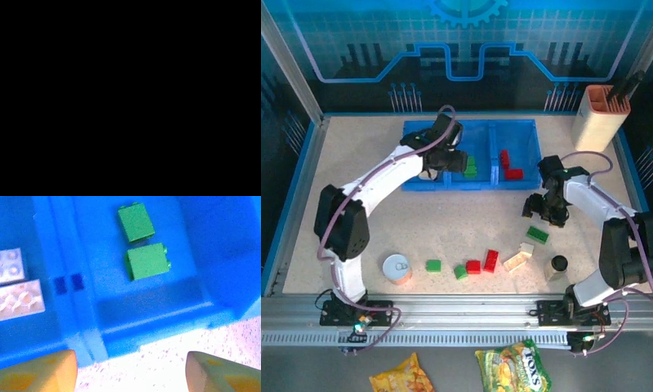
Measured in 3D, the distance from the blue bin at pixel column 70, row 262 to the point at column 232, row 355 is 0.23 m.
Measured point to point, the point at column 75, row 305 and the point at column 254, row 306 are 0.15 m apart.
Comparing the blue bin at pixel column 70, row 262 and the point at column 232, row 355, the smaller distance from the camera belongs to the blue bin at pixel column 70, row 262.
Relative to the camera, the point at column 182, row 269 sits at a depth of 0.26 m.
